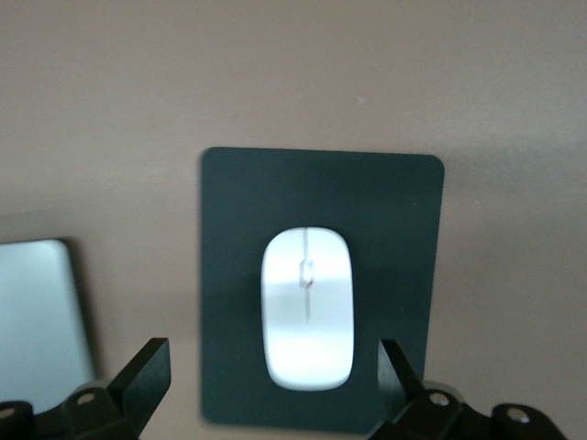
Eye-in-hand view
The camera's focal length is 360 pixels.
Is the gripper pointing at the mouse at (306, 269) tightly enough, meaning within 0.5 inches? Write 1 for yes and 0 for no.
0
Find the depth of the mouse at (306, 269). [inches]
I'd estimate 8.8 inches.
